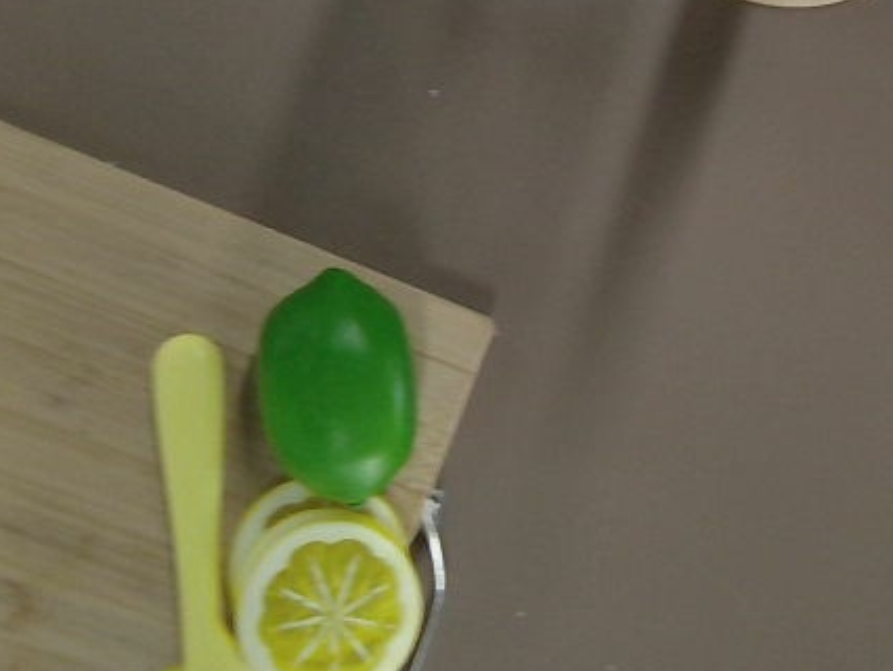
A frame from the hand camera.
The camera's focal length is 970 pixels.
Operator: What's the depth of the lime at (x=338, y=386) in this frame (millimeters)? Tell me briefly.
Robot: 292mm or so.
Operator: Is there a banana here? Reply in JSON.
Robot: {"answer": "no"}
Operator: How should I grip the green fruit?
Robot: Gently, around its middle.
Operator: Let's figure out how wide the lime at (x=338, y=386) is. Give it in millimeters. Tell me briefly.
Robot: 47mm wide.
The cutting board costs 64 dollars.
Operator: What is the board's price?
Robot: 64 dollars
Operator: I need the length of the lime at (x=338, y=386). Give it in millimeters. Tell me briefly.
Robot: Approximately 71mm.
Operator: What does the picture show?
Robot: A green lime, yellow citrus slices and a yellow-handled utensil lie near the corner of a wooden board on a brownish surface.
